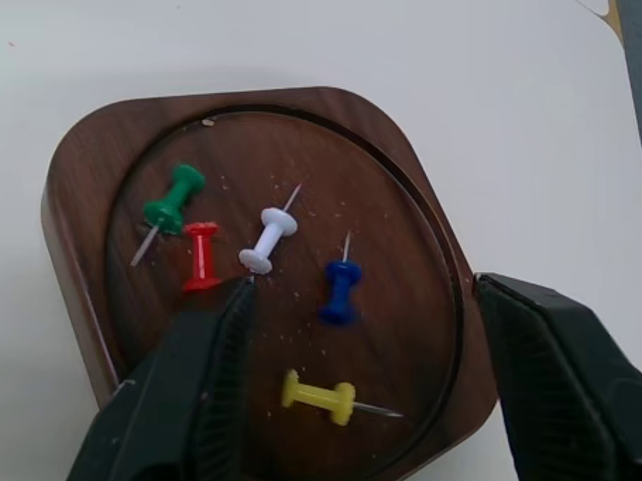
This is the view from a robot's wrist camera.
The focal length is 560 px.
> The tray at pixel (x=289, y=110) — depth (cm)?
14.4 cm
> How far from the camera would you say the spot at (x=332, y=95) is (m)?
0.153 m
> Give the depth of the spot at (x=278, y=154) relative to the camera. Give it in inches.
5.5 in
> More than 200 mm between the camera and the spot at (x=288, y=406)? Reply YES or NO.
NO
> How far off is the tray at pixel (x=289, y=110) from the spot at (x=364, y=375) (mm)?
70 mm
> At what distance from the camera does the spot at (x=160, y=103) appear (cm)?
12.3 cm
